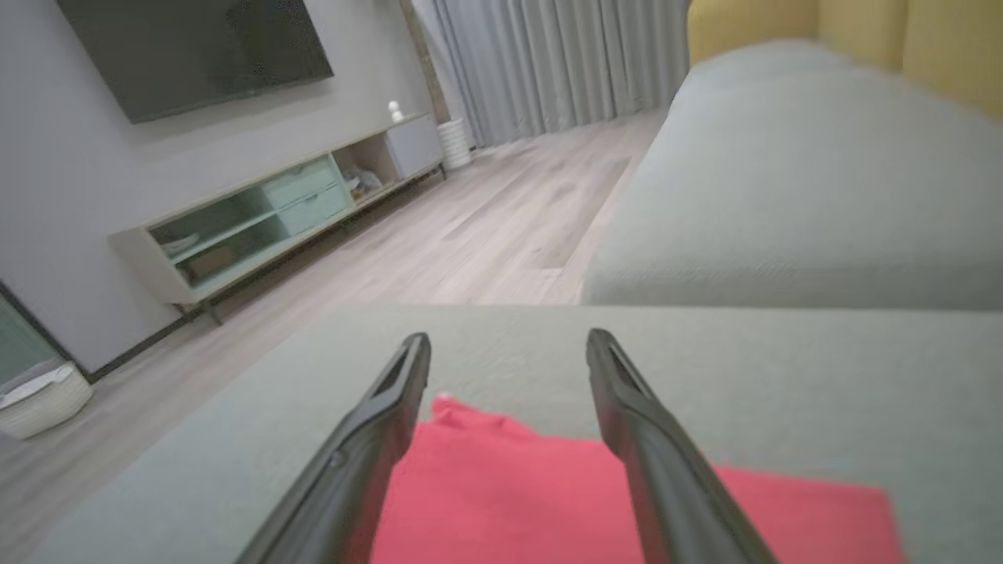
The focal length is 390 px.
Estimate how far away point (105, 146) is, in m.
1.566
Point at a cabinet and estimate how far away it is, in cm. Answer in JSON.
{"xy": [273, 211], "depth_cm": 188.0}
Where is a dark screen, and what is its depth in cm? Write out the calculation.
Location: (196, 54)
Endpoints: (92, 61), (327, 61)
Size in the image = 327 - 92 = 235 px
Actual size ~ 116.6 cm
Distance from the camera = focal length * actual size / size in the image = 390 * 116.6 / 235 = 193.5 cm
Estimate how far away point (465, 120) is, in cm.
373.6
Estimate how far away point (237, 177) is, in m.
2.018
